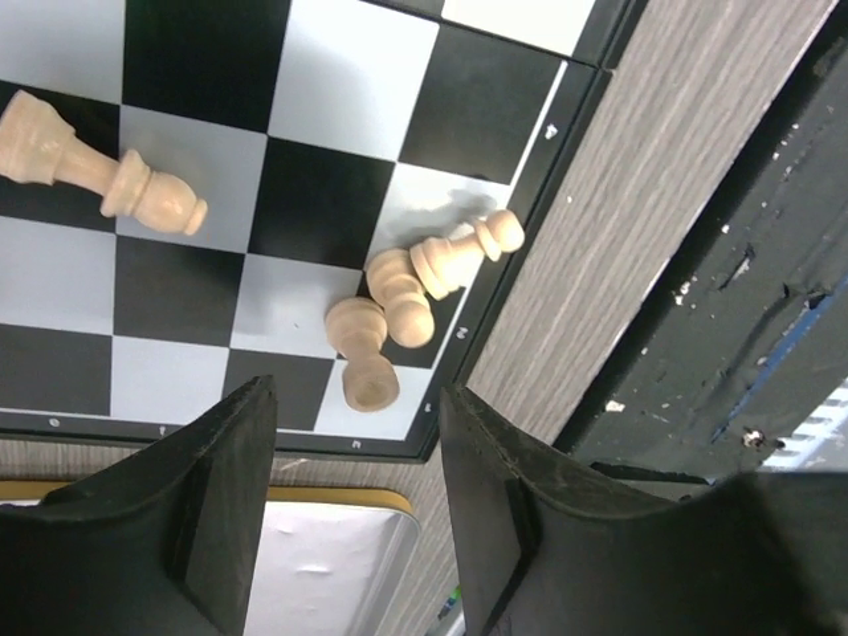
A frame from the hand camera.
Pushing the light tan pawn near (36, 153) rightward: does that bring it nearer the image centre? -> yes
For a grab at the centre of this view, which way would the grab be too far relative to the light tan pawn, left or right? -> right
